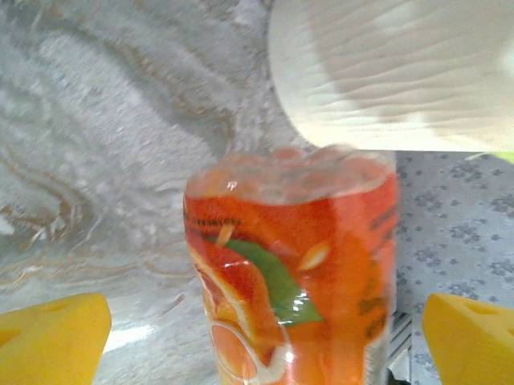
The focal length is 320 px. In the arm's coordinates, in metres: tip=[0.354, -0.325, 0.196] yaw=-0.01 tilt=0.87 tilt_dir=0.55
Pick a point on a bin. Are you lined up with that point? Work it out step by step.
Bin: pixel (386, 72)
Where the gripper would land, going straight down: (265, 311)
Gap right in the picture ≈ 0.188 m
Gap up in the picture ≈ 0.127 m
Picture right, in the arm's axes = (cos(yaw), sin(yaw)) = (cos(-0.01), sin(-0.01)) = (1.000, -0.010)
Picture up, in the arm's axes = (-sin(yaw), cos(yaw)) = (0.010, 1.000)
Move = gap right × picture right + gap up × picture up = 0.188 × (1.000, -0.010) + 0.127 × (0.010, 1.000) = (0.189, 0.125) m
Goal = tip + move = (0.354, -0.325) + (0.189, 0.125) = (0.543, -0.200) m
Distance to move = √(0.189² + 0.125²) = 0.227 m
Lined up (within 0.02 m)? 0.227 ≥ 0.02, so no
